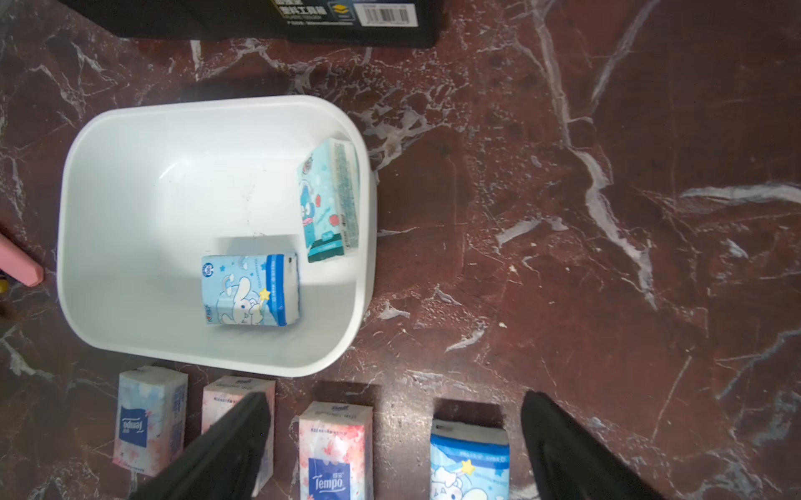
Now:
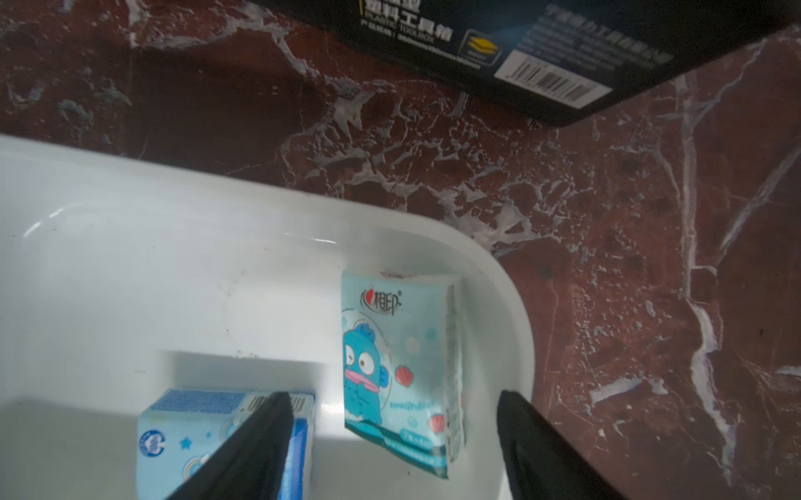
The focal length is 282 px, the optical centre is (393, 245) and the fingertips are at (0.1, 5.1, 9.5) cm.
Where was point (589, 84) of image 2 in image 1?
[401, 6]
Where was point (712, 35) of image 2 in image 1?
out of view
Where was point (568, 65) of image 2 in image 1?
[381, 0]
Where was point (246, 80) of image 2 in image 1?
[249, 80]
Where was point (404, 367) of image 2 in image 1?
[317, 195]
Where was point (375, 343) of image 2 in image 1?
[308, 193]
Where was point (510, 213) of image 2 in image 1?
[410, 115]
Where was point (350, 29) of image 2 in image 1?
[287, 30]
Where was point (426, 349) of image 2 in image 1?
[323, 177]
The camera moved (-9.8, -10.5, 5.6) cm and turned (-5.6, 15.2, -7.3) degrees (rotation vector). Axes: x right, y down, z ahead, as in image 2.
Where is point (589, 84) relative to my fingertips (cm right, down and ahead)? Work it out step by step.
Same point in image 1: (401, 6)
Lens distortion: small
Corrected for the turn = (401, 6) rotated by (5.6, -15.2, 7.3) degrees = (358, -51)
Shift in x = 358 - 589 = -231 px
Pixels from centre = 358 - 393 = -35 px
Depth = (focal length * move right - pixels from centre * move ahead) / shift = (282 * (-9.8) - (-35) * 5.6) / (-231) = (-2763.6 - (-196)) / (-231) = -2567.6 / (-231) = 11.1 cm
Right of the camera: about 7.7 cm
Down from the camera: about -5.9 cm
From the fingertips = (right, down, depth) - fingertips = (7.7, -5.9, 11.1) - (0.1, 5.1, 9.5) = (7.6, -11.0, 1.6) cm
Would closing now pinch that exact spot? no
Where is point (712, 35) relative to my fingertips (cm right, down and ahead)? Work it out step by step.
Same point in image 1: out of view, so can't triangulate
Depth by eye: about 7.6 cm
Right of the camera: about 8.7 cm
Down from the camera: about -5.3 cm
From the fingertips = (right, down, depth) - fingertips = (8.7, -5.3, 7.6) - (0.1, 5.1, 9.5) = (8.6, -10.4, -1.9) cm
Would closing now pinch that exact spot? no
